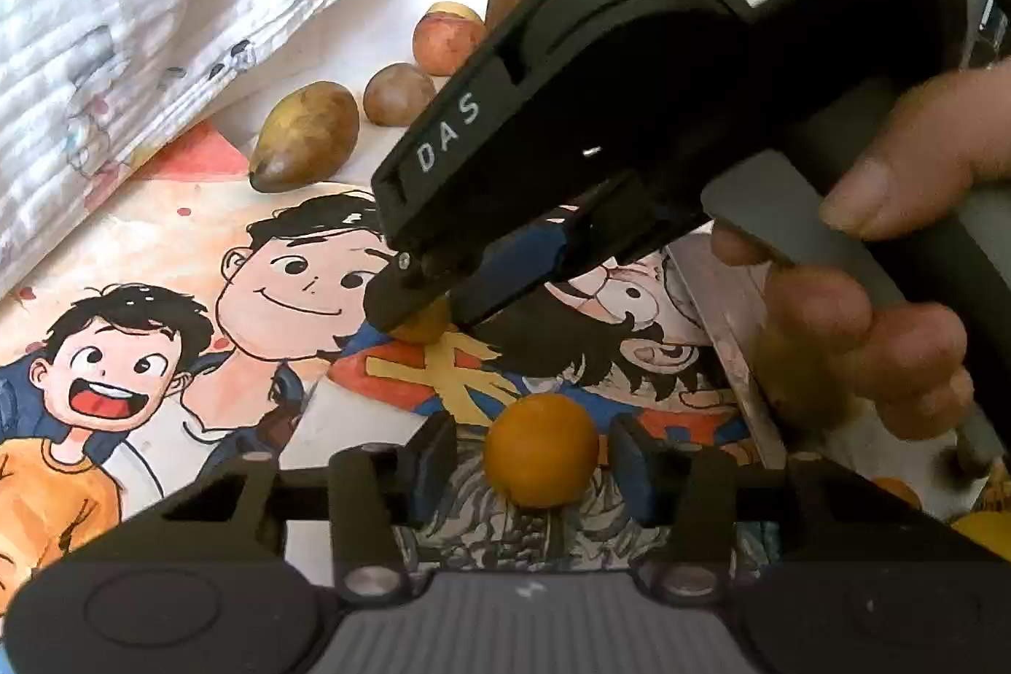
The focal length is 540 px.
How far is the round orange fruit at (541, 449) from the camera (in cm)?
15.5
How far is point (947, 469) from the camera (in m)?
0.184
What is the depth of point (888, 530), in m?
0.061
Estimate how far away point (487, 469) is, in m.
0.147
